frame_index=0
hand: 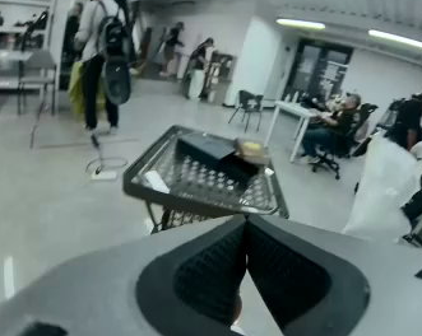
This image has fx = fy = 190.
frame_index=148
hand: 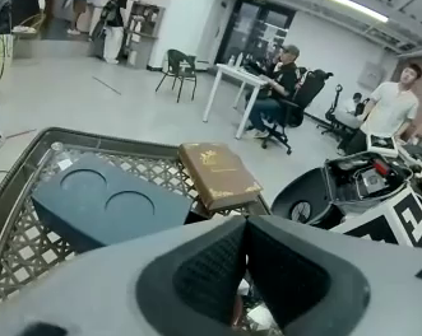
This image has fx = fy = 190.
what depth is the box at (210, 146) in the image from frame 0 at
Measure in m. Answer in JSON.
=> {"result_m": 0.88}
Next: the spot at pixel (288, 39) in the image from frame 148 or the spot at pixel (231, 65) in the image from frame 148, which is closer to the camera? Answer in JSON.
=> {"result": "spot at pixel (231, 65) in the image from frame 148"}
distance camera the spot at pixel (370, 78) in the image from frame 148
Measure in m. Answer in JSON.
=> {"result_m": 3.28}
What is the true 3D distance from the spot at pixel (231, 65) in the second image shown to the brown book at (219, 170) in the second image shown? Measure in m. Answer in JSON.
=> {"result_m": 2.05}
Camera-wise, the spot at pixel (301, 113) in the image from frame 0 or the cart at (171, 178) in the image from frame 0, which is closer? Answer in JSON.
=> {"result": "cart at (171, 178) in the image from frame 0"}
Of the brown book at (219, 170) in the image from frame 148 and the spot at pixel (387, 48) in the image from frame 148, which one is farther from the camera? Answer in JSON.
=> {"result": "spot at pixel (387, 48) in the image from frame 148"}
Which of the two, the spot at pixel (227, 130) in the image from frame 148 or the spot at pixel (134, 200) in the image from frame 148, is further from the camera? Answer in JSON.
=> {"result": "spot at pixel (227, 130) in the image from frame 148"}
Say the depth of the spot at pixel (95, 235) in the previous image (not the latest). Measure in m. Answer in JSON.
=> {"result_m": 1.20}
